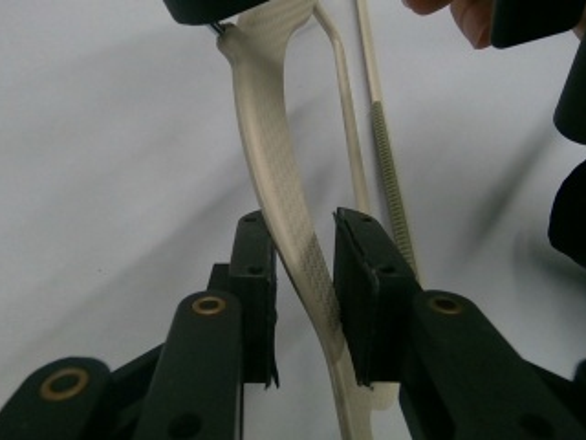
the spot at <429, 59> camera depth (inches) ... 10.5
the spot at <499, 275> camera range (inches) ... 7.7
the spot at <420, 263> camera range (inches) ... 7.2
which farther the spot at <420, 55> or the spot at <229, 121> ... spot at <420, 55>
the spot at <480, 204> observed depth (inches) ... 8.4
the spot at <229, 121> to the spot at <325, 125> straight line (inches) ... 2.0
